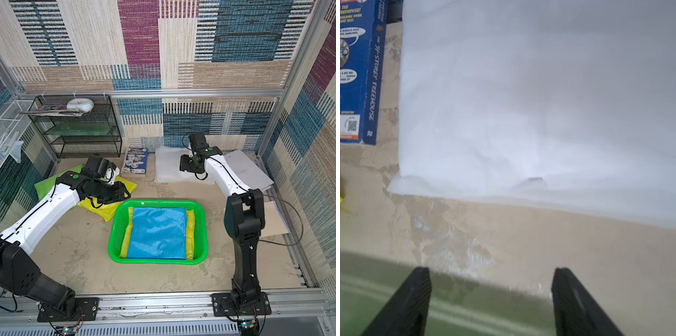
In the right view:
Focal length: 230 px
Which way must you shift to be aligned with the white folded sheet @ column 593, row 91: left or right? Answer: right
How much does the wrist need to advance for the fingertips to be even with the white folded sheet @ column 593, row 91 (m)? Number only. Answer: 0.121
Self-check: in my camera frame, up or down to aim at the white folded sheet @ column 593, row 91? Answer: up
